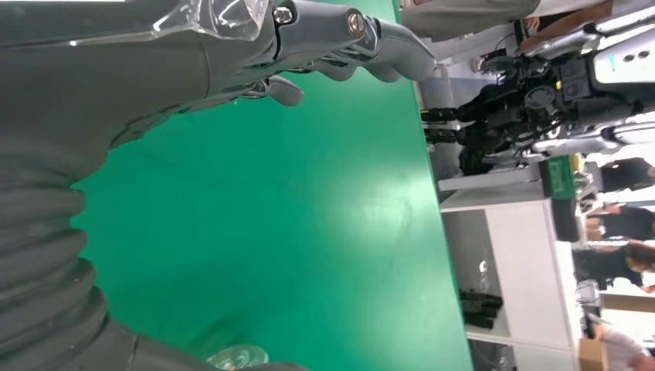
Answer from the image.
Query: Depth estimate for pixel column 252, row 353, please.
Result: 298 millimeters.
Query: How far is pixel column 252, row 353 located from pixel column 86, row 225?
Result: ~172 millimeters
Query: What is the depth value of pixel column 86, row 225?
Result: Depth: 234 millimeters.
